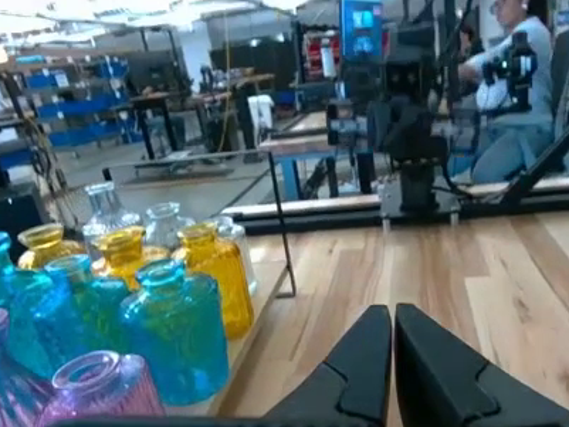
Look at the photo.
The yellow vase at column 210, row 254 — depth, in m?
Approximately 0.389 m.
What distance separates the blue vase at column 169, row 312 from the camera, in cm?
Approximately 30.1 cm.
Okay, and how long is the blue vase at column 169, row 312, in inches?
Approximately 4.1 in.
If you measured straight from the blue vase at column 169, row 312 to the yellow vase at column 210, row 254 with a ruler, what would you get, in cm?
Approximately 9.5 cm.
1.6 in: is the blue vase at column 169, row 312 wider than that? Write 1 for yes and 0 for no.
1
